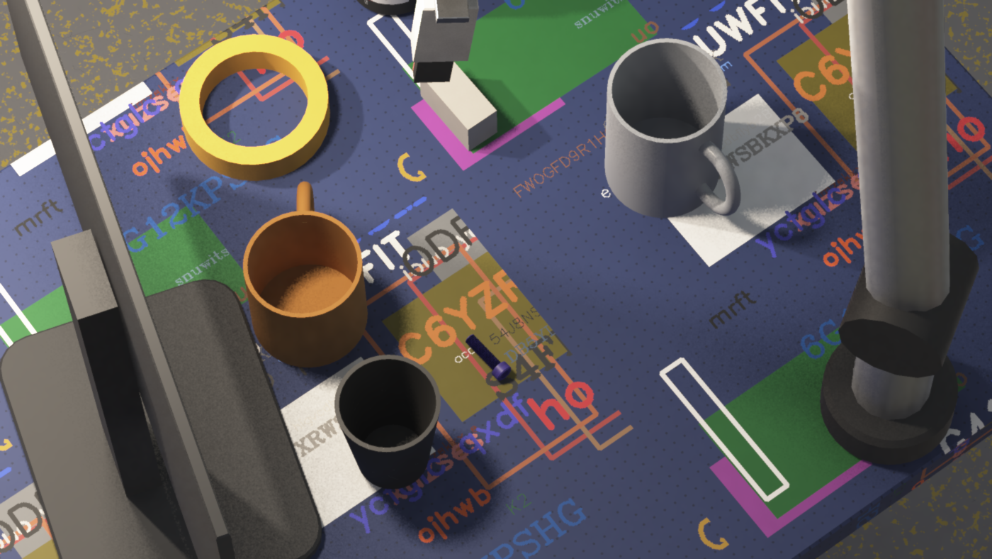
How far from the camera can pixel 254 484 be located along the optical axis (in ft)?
7.556

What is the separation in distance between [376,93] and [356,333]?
0.195 m

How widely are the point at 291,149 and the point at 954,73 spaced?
18.48 inches

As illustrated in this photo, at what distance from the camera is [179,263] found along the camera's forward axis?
2388 millimetres

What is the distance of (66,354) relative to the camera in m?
2.347

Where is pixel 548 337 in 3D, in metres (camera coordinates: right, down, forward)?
(0.035, 0.039, 2.359)

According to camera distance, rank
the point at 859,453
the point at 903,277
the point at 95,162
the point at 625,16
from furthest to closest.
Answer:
the point at 625,16 > the point at 859,453 > the point at 903,277 > the point at 95,162

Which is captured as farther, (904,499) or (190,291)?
(904,499)

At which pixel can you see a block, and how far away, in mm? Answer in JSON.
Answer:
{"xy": [462, 108], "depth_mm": 2404}

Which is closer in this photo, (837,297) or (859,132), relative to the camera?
(859,132)

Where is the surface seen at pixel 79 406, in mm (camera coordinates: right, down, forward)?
(-279, 85, 2330)

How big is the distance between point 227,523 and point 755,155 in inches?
17.83

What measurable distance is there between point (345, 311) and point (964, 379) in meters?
0.420

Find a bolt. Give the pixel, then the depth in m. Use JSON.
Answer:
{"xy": [489, 358], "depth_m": 2.342}

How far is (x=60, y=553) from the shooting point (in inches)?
89.89

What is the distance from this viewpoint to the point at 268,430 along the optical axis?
2.320 metres

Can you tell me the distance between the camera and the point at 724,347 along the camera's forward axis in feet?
7.723

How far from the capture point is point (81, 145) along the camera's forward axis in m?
1.936

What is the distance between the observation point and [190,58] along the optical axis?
8.070ft
